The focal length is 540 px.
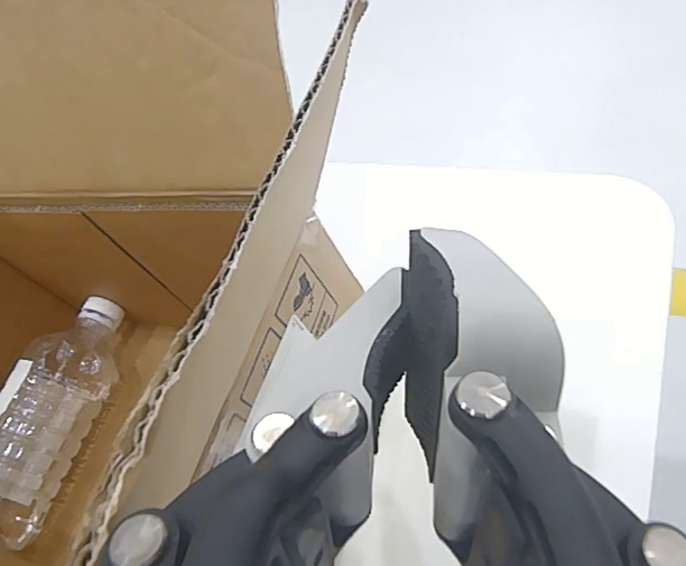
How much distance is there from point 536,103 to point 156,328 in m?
1.139

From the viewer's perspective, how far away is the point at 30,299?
471mm

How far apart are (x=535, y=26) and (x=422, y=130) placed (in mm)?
483

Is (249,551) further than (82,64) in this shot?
No

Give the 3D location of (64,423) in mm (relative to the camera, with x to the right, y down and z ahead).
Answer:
(-199, 100, 406)

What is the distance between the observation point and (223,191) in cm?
28.1

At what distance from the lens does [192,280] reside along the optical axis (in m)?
0.375

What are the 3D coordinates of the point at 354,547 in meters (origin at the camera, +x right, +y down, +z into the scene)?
(0.004, 0.160, 0.326)

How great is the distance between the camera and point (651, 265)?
341 mm

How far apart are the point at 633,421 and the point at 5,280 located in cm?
47.0

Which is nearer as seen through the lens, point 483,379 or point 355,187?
point 483,379

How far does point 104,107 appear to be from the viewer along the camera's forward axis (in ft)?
0.957

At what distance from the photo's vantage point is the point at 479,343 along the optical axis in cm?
10.3

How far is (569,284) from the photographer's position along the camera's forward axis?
35.6cm

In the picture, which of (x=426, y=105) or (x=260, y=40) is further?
(x=426, y=105)

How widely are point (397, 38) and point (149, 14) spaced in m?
1.533

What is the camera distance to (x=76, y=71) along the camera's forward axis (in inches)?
11.42

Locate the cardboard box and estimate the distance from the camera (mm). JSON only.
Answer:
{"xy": [86, 61], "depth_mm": 284}
